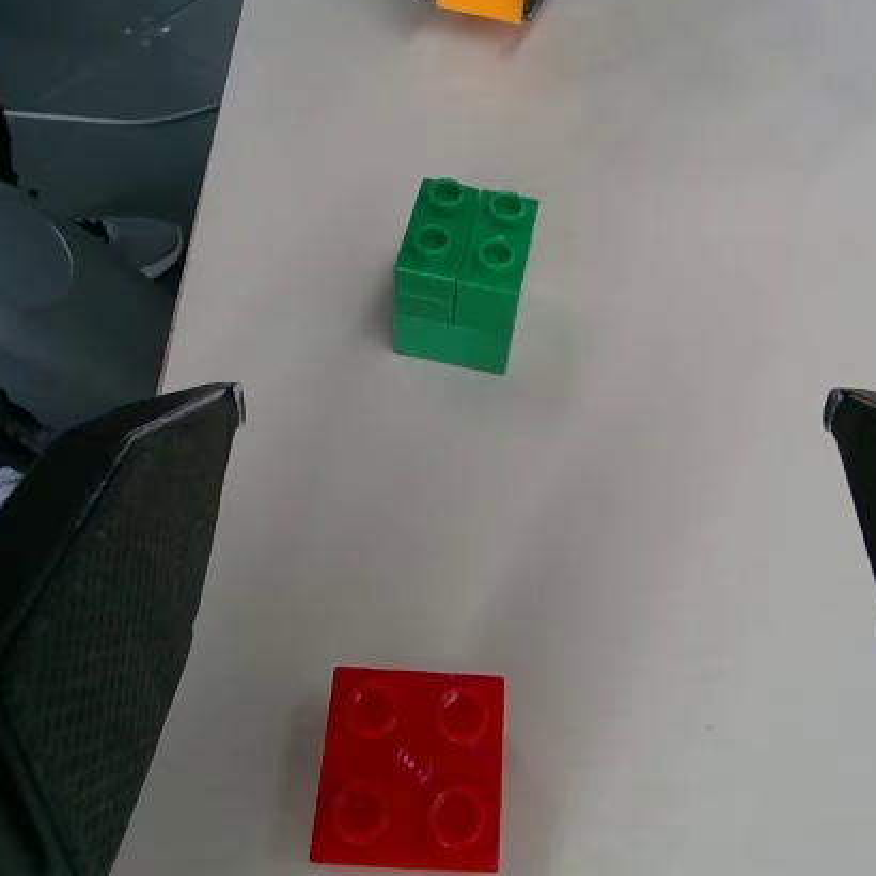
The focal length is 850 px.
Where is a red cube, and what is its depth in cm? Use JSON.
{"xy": [407, 800], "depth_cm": 13.8}
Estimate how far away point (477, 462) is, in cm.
21.4
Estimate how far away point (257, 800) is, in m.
0.17
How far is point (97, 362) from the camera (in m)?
0.39
